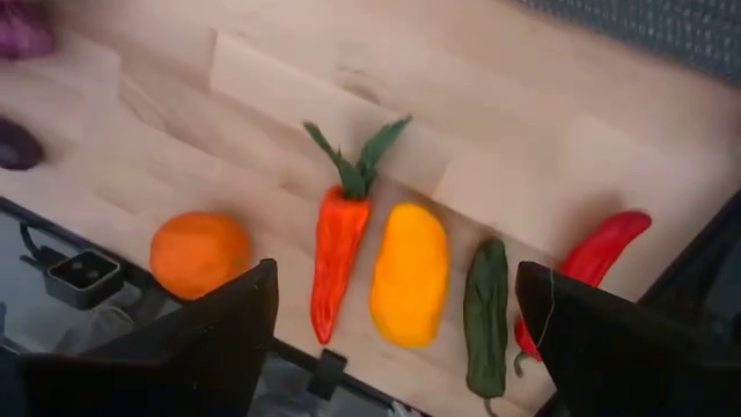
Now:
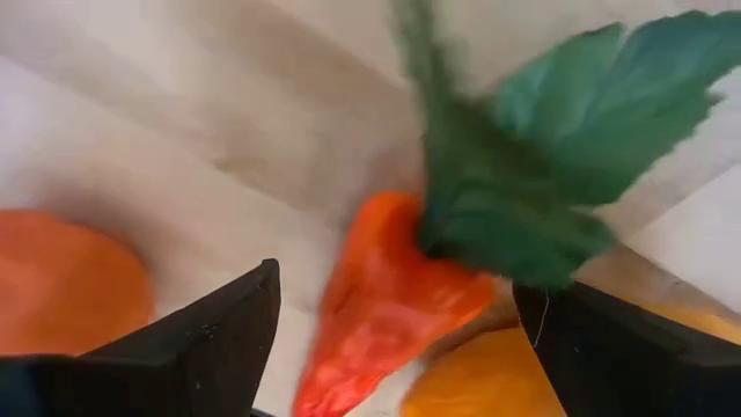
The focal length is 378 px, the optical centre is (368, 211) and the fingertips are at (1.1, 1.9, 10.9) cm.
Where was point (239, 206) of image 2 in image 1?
[287, 203]
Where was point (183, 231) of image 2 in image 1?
[264, 218]
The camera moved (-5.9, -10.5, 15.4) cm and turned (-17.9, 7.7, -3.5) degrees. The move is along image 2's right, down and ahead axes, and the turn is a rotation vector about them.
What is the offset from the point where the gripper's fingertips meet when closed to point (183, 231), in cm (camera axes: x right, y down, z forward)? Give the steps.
Same point in image 1: (264, 218)
Lens distortion: small
With the camera's turn undone = (264, 218) rotated by (17.9, -7.7, 3.5) degrees = (203, 85)
Disparity in y = 85 − 231 = -146 px
Pixels from centre = 85 − 211 = -126 px
Depth = (focal length × move down − pixels from centre × move ahead) ÷ disparity = (378 × (-10.5) − (-126) × 15.4) ÷ (-146) = (-3969 − (-1940.4)) ÷ (-146) = -2028.6 ÷ (-146) = 13.9 cm
Right of the camera = (x − centre x) × depth ÷ focal length = (183 − 368) × 13.9 ÷ 378 = -6.8 cm
Down from the camera = (y − centre y) × depth ÷ focal length = (231 − 211) × 13.9 ÷ 378 = 0.7 cm
Offset = (right, down, depth) − fingertips = (-6.8, 0.7, 13.9) − (1.1, 1.9, 10.9) = (-7.9, -1.2, 3.0) cm
Is that point where the fingertips would close? no
